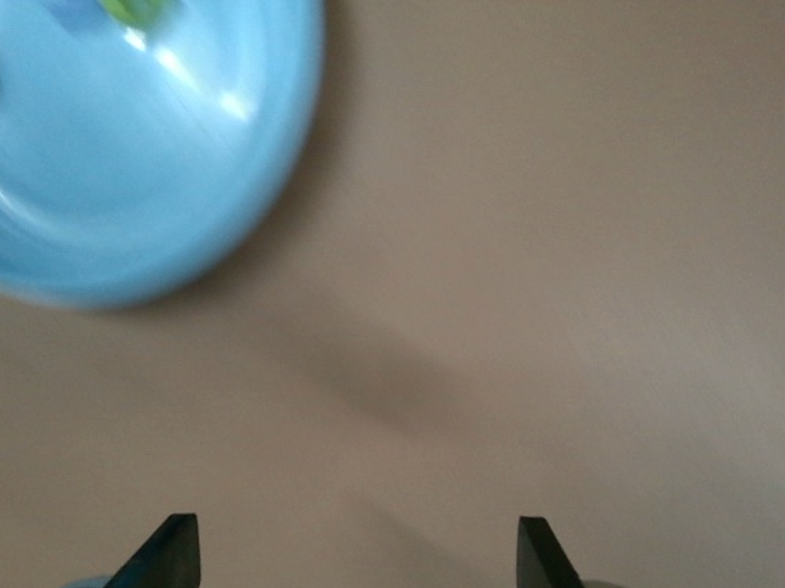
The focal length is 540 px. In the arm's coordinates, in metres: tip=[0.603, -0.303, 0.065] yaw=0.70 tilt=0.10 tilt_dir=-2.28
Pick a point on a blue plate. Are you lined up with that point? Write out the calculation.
Blue plate: at (118, 154)
Going straight down, the gripper lands at: (382, 471)
Gap right in the picture ≈ -0.102 m
Gap up in the picture ≈ 0.134 m
Picture right, in the arm's axes = (cos(yaw), sin(yaw)) = (cos(0.70), sin(0.70)) = (0.765, 0.644)
Picture up, in the arm's axes = (-sin(yaw), cos(yaw)) = (-0.644, 0.765)
Move = gap right · picture right + gap up · picture up = -0.102 · (0.765, 0.644) + 0.134 · (-0.644, 0.765) = (-0.164, 0.037) m
Target = tip + move = (0.603, -0.303) + (-0.164, 0.037) = (0.439, -0.266) m
Distance to move = √((-0.164)² + 0.037²) = 0.168 m
Lined up (within 0.02 m)? 0.168 ≥ 0.02, so no
